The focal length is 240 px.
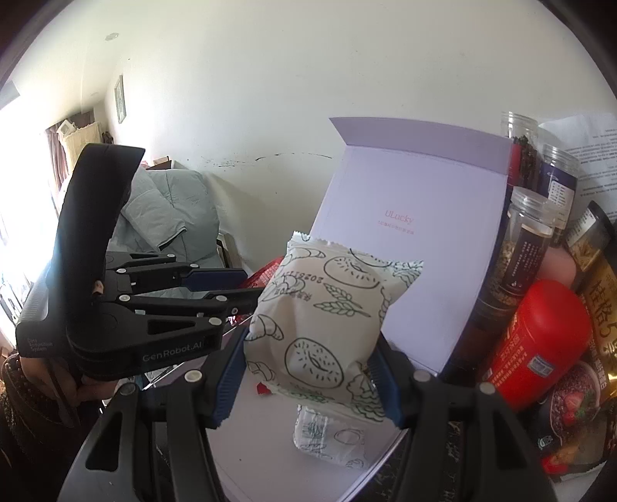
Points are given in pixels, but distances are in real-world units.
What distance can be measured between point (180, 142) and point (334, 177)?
2.663 feet

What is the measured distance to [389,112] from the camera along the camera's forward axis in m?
0.314

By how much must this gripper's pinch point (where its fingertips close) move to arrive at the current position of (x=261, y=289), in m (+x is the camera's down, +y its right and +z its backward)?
(-0.020, -0.035, -0.048)

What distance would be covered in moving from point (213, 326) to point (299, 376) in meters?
0.052

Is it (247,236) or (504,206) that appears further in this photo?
(247,236)

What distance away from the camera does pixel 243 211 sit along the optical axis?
70.8cm

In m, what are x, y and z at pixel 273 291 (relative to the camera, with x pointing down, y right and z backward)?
(0.011, -0.015, -0.109)

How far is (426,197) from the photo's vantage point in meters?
0.232

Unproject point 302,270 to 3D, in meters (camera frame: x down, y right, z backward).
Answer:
(0.001, -0.002, -0.113)

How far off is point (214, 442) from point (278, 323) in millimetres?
223

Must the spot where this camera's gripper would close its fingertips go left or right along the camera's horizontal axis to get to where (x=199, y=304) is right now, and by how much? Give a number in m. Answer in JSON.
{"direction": "left", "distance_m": 0.062}

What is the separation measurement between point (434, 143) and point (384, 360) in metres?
0.242

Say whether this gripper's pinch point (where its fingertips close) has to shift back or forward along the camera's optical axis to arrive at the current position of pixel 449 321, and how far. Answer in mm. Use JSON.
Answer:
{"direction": "forward", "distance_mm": 72}

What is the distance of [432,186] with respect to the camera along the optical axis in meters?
0.229

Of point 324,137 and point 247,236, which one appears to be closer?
point 324,137

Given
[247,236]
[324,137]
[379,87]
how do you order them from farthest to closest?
[247,236] → [324,137] → [379,87]

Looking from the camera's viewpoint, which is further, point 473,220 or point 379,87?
point 379,87

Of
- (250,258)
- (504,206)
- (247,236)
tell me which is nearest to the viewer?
(504,206)

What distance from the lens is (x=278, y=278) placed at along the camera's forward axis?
115 mm

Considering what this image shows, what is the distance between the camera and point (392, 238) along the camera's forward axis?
25.1cm

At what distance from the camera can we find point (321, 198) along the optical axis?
0.501 meters

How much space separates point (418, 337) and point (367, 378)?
16.7 centimetres

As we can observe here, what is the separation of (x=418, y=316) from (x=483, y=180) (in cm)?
16.6

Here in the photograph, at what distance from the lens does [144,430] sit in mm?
49

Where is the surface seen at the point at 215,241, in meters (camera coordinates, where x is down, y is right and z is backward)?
(-0.093, -0.327, -0.812)

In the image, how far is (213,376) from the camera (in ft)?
0.244

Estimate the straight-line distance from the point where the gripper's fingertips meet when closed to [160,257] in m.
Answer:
0.136
